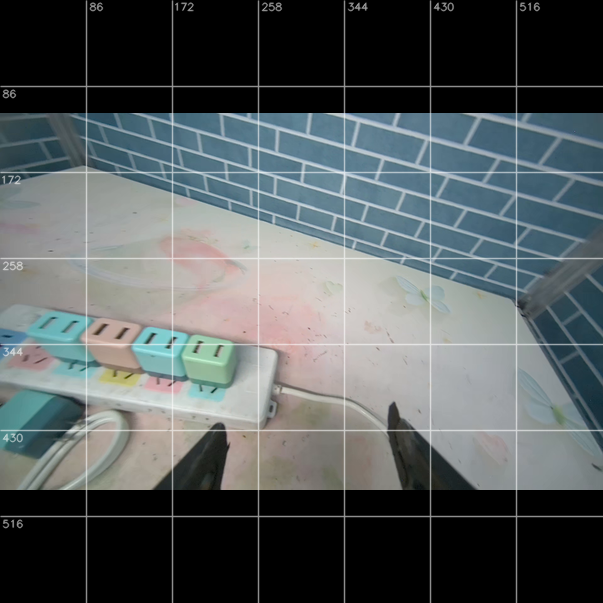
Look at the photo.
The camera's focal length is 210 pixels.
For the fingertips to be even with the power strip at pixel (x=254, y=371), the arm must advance 12.1 centimeters.
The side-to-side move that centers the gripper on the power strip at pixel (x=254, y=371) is 5.5 centimeters to the left.
